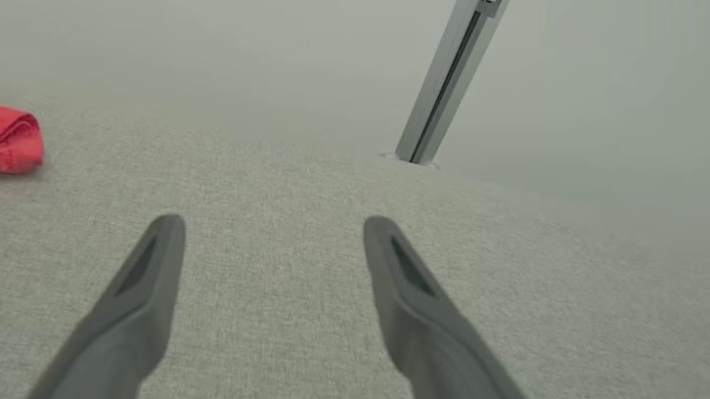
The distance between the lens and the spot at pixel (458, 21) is 0.68 m.
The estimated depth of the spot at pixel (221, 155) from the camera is 0.35 m.
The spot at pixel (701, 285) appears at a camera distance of 0.39 m.
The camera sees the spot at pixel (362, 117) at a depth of 0.74 m.
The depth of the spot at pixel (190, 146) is 0.35 m.
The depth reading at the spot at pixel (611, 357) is 0.28 m.
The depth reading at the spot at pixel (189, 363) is 0.19 m.
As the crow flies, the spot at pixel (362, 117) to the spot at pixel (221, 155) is 0.41 m.
